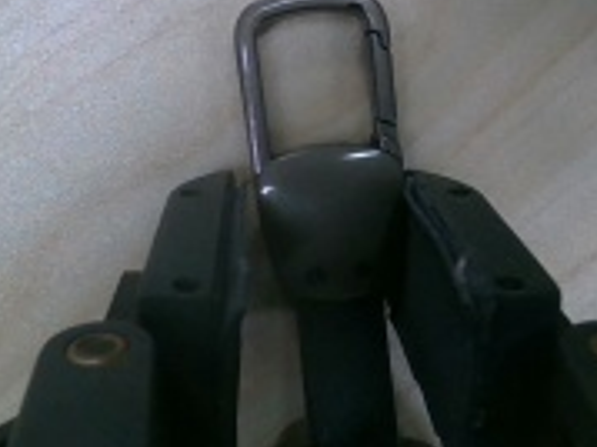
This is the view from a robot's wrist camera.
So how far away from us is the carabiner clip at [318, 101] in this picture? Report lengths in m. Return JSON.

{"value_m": 0.105}

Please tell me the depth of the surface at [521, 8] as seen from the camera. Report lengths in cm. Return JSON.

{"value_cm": 10.5}

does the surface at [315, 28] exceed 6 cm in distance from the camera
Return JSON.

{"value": true}

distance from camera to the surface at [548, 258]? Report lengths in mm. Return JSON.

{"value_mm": 115}

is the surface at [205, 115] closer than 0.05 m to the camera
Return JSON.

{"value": false}

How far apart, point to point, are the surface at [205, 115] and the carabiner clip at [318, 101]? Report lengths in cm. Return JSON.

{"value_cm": 1.7}

